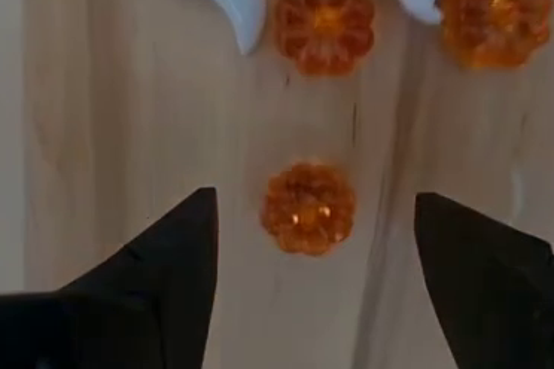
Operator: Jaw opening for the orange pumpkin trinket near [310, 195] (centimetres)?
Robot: approx. 2.3 cm
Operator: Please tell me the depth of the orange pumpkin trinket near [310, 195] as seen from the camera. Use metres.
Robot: approx. 0.119 m
